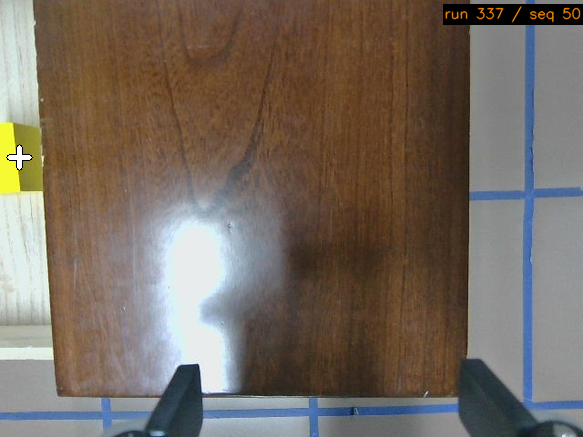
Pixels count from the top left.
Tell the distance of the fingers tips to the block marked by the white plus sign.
Approx. 11 in
